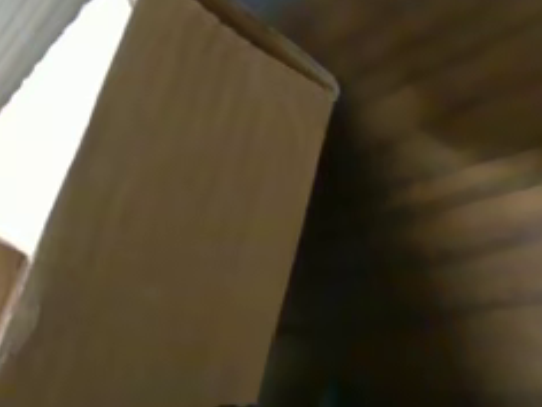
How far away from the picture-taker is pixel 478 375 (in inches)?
5.10

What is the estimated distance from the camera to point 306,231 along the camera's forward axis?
151mm

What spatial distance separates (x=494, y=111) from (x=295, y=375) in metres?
0.09

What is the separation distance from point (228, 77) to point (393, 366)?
0.224ft

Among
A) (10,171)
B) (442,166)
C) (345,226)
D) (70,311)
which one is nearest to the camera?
(70,311)

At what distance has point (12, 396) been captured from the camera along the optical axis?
0.294 ft

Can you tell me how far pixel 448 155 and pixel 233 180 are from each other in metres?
0.03

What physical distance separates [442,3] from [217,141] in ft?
0.13

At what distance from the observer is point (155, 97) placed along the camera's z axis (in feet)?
0.34

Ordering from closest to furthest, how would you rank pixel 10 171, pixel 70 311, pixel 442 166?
pixel 70 311, pixel 442 166, pixel 10 171

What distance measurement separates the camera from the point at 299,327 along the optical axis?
16.5 cm

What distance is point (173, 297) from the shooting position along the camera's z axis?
10.3cm

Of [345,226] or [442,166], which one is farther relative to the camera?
[345,226]

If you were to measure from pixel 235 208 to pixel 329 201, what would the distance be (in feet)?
0.12

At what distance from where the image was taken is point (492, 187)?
0.370ft

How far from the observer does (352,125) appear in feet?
0.43

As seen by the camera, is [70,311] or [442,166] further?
[442,166]

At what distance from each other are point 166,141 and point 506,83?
48mm

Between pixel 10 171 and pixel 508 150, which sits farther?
pixel 10 171

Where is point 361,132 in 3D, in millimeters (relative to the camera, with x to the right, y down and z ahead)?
(16, -12, 129)

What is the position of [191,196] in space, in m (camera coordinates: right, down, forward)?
(-0.011, -0.001, 0.106)

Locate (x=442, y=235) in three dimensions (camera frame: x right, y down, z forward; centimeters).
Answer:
(2.8, 0.5, 12.4)

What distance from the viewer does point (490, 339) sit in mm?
124
